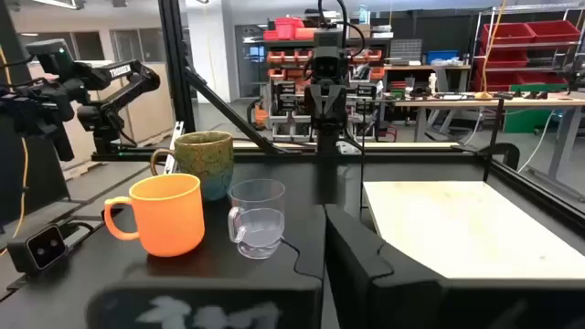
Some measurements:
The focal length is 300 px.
### How far is pixel (12,147) from me, looking through this camera?
a. 2.13 m b. 1.34 m
a

### Depth of pixel (538,197) from the viewer?
a. 0.26 m b. 0.98 m c. 0.50 m
c

### I need to know: is pixel (56,194) over 2 m from the camera?
a. Yes b. No
a

### what is distance of pixel (228,45) to the camera
a. 4.91 m b. 9.97 m c. 20.25 m
a

